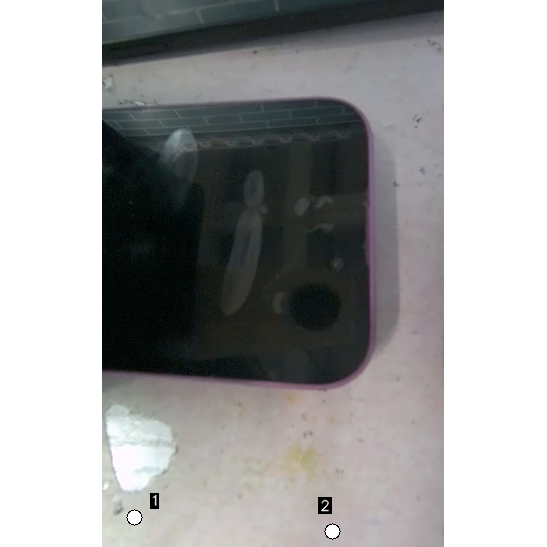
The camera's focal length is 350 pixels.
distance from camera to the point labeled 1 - 92mm
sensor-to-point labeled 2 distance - 87mm
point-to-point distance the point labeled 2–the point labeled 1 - 45mm
